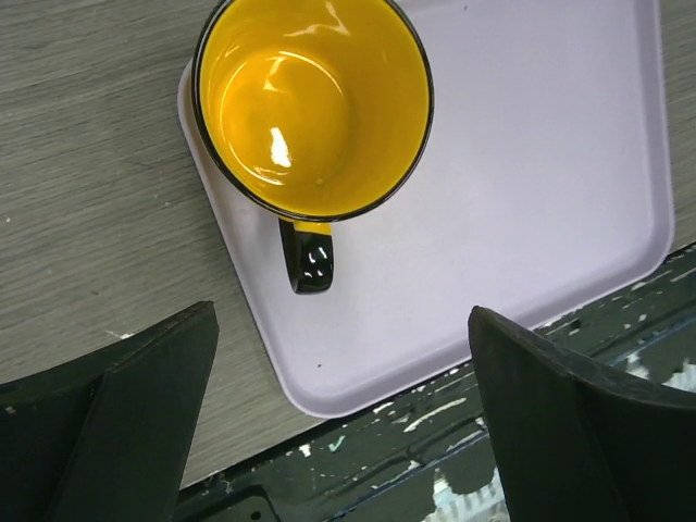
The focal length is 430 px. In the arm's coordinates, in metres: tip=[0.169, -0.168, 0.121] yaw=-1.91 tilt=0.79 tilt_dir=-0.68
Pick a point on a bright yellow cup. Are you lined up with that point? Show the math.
Bright yellow cup: pixel (312, 89)
Spot straight below the gripper: (317, 291)
Error right in the image ≈ 0.012 m
Error up in the image ≈ 0.096 m
Image right, in the arm's axes = (cos(yaw), sin(yaw)) = (cos(-1.91), sin(-1.91)) = (-0.333, -0.943)
Image up, in the arm's axes = (-sin(yaw), cos(yaw)) = (0.943, -0.333)
Move = error right · image right + error up · image up = 0.012 · (-0.333, -0.943) + 0.096 · (0.943, -0.333) = (0.087, -0.043) m
Goal = tip + move = (0.169, -0.168) + (0.087, -0.043) = (0.256, -0.211) m
Distance to move = √(0.087² + (-0.043)²) = 0.097 m
Lined up (within 0.02 m)? 0.097 ≥ 0.02, so no
